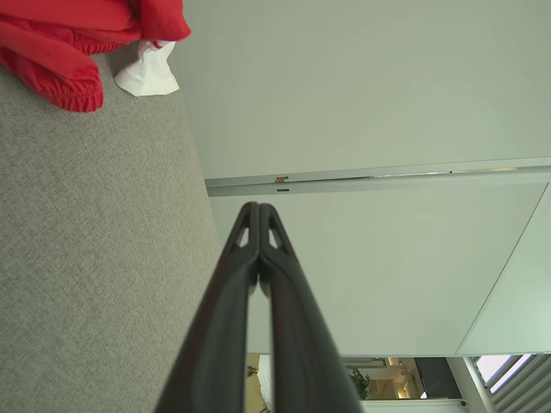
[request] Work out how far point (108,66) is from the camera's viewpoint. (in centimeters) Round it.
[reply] approximately 19 centimeters
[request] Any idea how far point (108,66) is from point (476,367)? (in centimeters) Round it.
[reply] approximately 370 centimeters
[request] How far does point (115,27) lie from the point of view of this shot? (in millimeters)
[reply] approximately 143 millimeters
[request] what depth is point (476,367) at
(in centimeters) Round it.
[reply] approximately 280 centimeters
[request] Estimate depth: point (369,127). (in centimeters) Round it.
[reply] approximately 66 centimeters
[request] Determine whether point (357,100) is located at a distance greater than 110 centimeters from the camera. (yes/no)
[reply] no
